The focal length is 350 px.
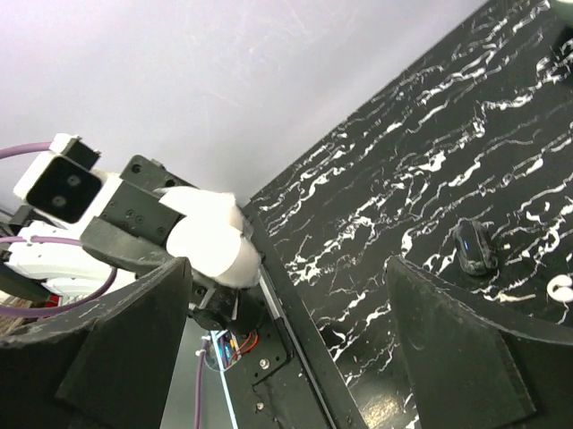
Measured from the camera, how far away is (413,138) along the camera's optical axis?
0.589 m

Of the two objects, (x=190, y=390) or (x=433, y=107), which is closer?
(x=190, y=390)

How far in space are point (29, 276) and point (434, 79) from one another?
703 millimetres

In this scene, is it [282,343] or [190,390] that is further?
[190,390]

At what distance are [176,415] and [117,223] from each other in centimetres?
42.3

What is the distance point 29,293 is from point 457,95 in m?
0.703

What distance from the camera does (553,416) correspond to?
0.191ft

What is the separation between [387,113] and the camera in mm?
656

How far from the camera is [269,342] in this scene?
0.513 metres

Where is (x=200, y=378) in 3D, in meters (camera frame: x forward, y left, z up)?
(0.553, 0.143, -0.254)

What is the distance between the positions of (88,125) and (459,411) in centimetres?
67.6

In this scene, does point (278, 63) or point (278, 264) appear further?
point (278, 63)

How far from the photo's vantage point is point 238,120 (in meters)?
0.684

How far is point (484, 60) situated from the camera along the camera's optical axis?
0.594 metres

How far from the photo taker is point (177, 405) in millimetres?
554

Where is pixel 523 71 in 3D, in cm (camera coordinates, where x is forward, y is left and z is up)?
(53.8, -36.2, 22.8)

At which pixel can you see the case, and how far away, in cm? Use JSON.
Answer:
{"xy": [210, 236], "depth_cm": 17.1}

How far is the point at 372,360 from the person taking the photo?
0.432 metres
